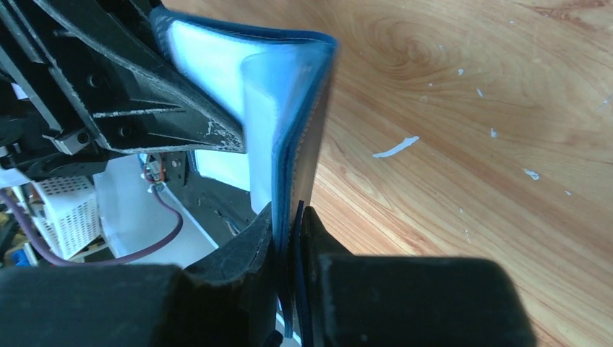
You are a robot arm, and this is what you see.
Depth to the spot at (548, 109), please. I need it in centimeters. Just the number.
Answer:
13.7
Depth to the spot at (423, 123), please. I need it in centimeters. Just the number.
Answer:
17.7
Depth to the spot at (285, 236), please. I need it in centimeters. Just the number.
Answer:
10.0
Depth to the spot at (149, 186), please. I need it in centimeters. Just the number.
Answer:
49.7
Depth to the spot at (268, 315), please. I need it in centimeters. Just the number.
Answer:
9.6
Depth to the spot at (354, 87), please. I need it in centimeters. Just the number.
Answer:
20.0
